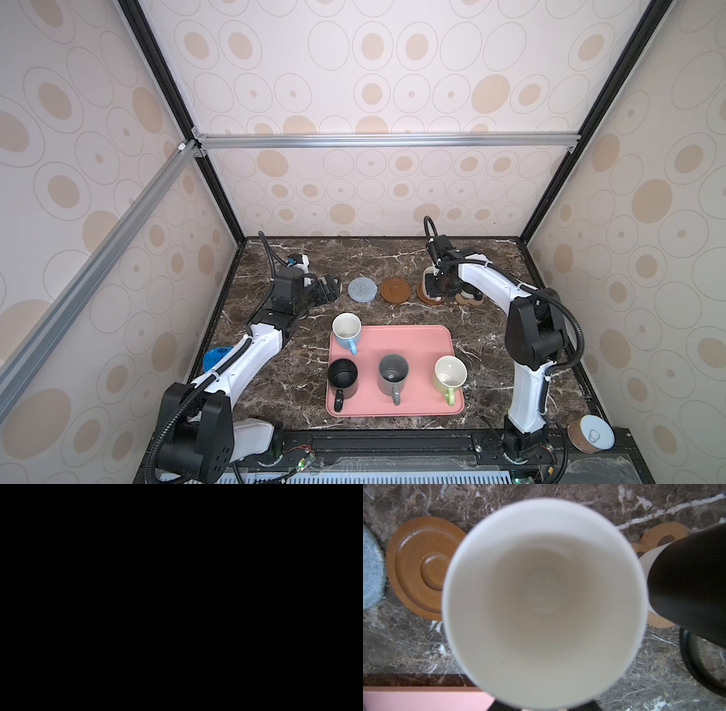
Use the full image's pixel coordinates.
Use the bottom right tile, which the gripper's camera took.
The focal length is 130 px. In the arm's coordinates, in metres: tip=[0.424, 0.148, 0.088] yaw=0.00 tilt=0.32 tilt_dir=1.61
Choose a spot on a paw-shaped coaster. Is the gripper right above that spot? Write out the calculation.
Paw-shaped coaster: at (665, 533)
Going straight down, the gripper lands at: (543, 628)
Gap right in the image ~ 0.139 m
Gap up in the image ~ 0.109 m
Image right, in the arm's axes = (cos(yaw), sin(yaw)) = (cos(0.00), sin(0.00)) = (1.000, 0.000)
Image up, in the arm's axes = (-sin(yaw), cos(yaw)) = (0.000, 1.000)
Move = gap right * image right + gap up * image up = 0.139 * (1.000, 0.000) + 0.109 * (0.000, 1.000) = (0.139, 0.109) m
New position = tip + move = (0.424, 0.148) + (0.139, 0.109) = (0.563, 0.257) m
Distance to move = sqrt(0.139**2 + 0.109**2) = 0.177 m
Lined up (within 0.02 m)? 0.177 >= 0.02, so no
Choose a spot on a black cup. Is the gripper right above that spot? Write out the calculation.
Black cup: at (686, 582)
Going straight down, the gripper lands at: (543, 628)
Gap right in the image ~ 0.097 m
Gap up in the image ~ 0.060 m
Image right, in the arm's axes = (cos(yaw), sin(yaw)) = (cos(0.00), sin(0.00)) = (1.000, 0.000)
Image up, in the arm's axes = (-sin(yaw), cos(yaw)) = (0.000, 1.000)
Move = gap right * image right + gap up * image up = 0.097 * (1.000, 0.000) + 0.060 * (0.000, 1.000) = (0.097, 0.060) m
New position = tip + move = (0.424, 0.148) + (0.097, 0.060) = (0.521, 0.208) m
Distance to move = sqrt(0.097**2 + 0.060**2) = 0.114 m
Lined up (within 0.02 m)? 0.114 >= 0.02, so no
